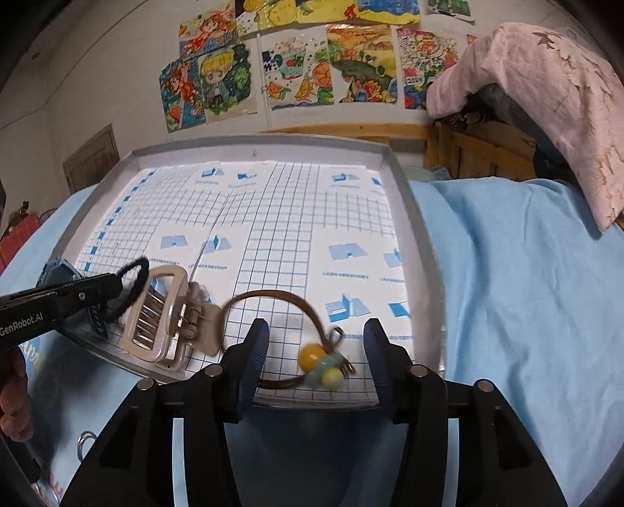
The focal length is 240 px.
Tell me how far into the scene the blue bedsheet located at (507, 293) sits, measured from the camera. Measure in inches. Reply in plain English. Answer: The blue bedsheet located at (507, 293) sits 4.9 inches from the camera.
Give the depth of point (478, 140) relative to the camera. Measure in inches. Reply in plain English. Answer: The distance between the lens and point (478, 140) is 20.6 inches.
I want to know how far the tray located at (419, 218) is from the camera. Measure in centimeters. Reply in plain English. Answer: Looking through the camera, the tray located at (419, 218) is about 16.6 centimeters away.
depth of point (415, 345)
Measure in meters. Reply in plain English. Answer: Looking through the camera, point (415, 345) is about 0.133 meters away.
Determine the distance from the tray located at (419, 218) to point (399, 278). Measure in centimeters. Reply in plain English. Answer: From the tray located at (419, 218) to point (399, 278) it is 4.7 centimeters.
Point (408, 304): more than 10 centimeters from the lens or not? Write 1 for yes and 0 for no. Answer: 1
